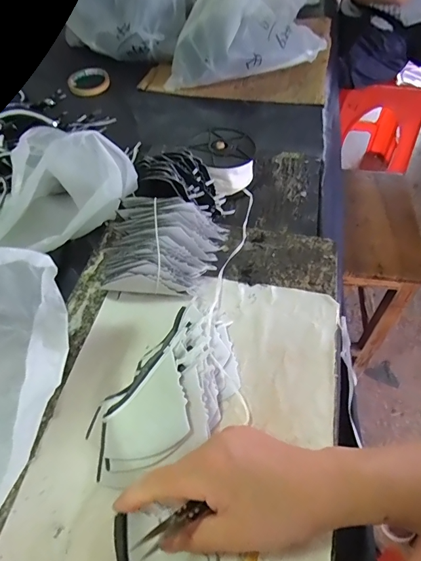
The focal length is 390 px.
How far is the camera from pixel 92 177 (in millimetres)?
458

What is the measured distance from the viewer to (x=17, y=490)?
32.2 centimetres

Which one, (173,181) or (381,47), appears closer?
(173,181)

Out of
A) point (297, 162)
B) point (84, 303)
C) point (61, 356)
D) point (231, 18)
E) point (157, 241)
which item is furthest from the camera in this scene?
point (231, 18)

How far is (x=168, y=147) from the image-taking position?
2.063 feet

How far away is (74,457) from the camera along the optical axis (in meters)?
0.33

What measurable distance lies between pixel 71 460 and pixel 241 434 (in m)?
0.16

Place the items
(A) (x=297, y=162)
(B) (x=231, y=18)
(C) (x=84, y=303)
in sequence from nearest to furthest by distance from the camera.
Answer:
1. (C) (x=84, y=303)
2. (A) (x=297, y=162)
3. (B) (x=231, y=18)

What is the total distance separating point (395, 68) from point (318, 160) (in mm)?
922

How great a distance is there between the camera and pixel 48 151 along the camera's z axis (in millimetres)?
410

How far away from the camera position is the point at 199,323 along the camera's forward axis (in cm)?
38.8

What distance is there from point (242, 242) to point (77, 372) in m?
0.25

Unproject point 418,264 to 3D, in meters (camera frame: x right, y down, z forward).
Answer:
(0.426, -0.033, 0.794)

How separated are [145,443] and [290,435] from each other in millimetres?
129

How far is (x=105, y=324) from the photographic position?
1.381ft

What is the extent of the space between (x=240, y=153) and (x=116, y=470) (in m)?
0.40

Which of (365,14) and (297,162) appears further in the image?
(365,14)

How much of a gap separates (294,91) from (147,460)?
714 mm

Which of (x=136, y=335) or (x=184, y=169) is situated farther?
(x=184, y=169)

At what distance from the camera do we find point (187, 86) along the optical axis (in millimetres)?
779

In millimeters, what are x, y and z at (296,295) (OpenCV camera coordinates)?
(97, 17, 440)

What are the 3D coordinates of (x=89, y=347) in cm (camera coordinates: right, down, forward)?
(-12.6, 7.0, 40.3)

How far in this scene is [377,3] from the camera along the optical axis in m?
1.10
